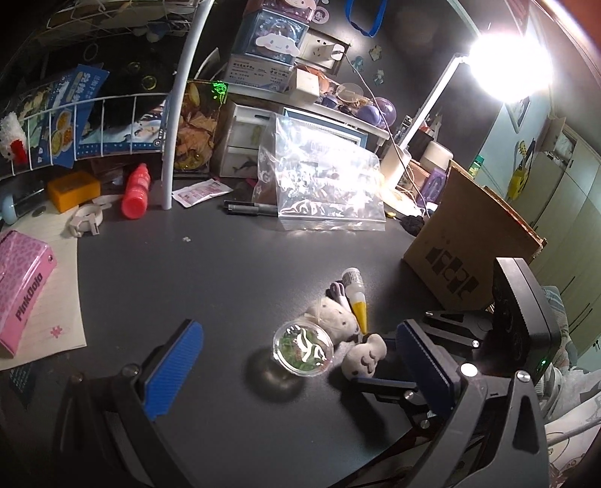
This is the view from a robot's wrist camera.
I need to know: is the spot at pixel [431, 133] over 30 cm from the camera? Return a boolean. True
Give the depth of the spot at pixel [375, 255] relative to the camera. It's about 33.0 cm away.
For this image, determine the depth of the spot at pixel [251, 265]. 23.5 cm, roughly.
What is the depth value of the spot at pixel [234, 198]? The spot at pixel [234, 198] sits about 31.5 cm away.
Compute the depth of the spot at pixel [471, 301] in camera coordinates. Approximately 24.7 cm.
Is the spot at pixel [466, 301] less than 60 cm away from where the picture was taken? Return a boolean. True
